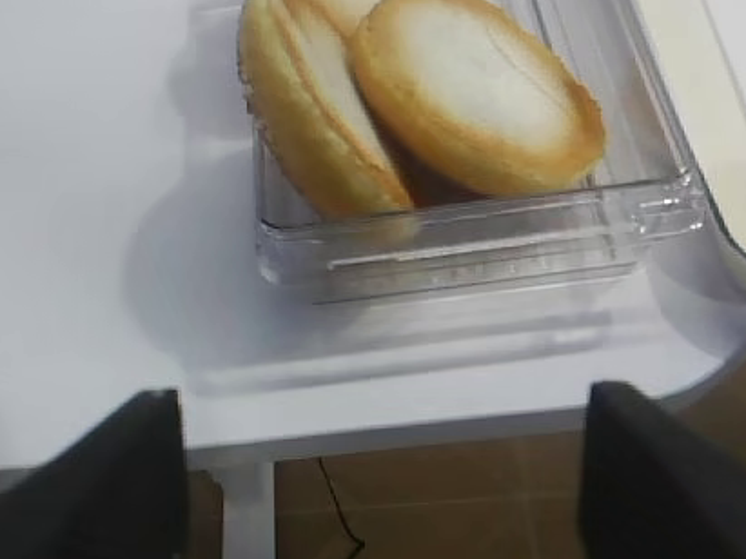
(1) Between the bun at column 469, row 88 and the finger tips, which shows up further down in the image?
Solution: In the image, the finger tips appear further down.
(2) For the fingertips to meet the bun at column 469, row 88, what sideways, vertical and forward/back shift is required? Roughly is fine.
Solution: In the tool frame, the bun at column 469, row 88 is offset from the fingertips by 1 inch to the right, 1 inch up and 8 inches forward.
